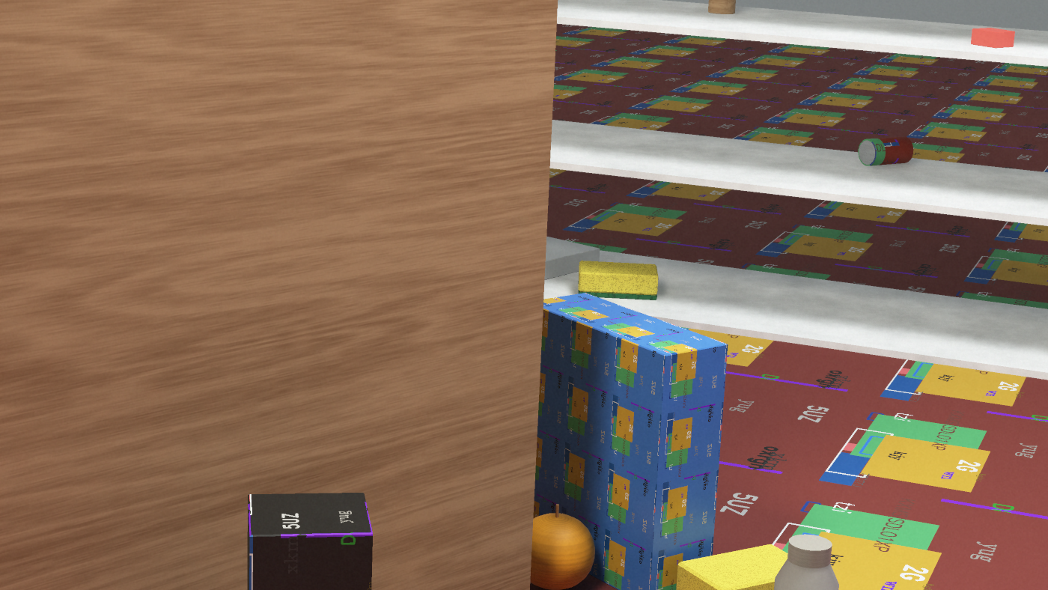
Please tell me the depth of the box @ <629, 436> as seen from the camera. Answer in a sentence.
Answer:
The box @ <629, 436> is at a depth of 1.41 m.
Can you estimate how far the box @ <629, 436> is from the surface at <727, 200>? Answer in a sentence.
Answer:
The distance of the surface at <727, 200> from the box @ <629, 436> is about 1.57 m.
distance from camera to the surface at <154, 78>? Answer in a sentence.
Answer:
The camera's distance to the surface at <154, 78> comes out to 1.05 m.
Does the surface at <727, 200> appear deeper in the image than the surface at <585, 517>?
Answer:
yes
Find the depth of the surface at <1004, 189>. Answer in a sentence.
Answer:
As far as I can tell, the surface at <1004, 189> is 2.16 m from the camera.
I need to know which of the surface at <458, 197> and the surface at <312, 583> is farther from the camera. Answer in a sentence.
Answer:
Comparing how far the surface at <458, 197> and the surface at <312, 583> are from the camera, the farther is the surface at <458, 197>.
What distance is the surface at <455, 570> from the camera at? Answer in a sentence.
Answer:
Measured from the camera, the surface at <455, 570> is 1.32 m away.
The surface at <312, 583> and the surface at <585, 517>: distance? Answer in a sentence.
Answer:
Taking depth into account, the surface at <312, 583> and the surface at <585, 517> are 0.47 m apart.
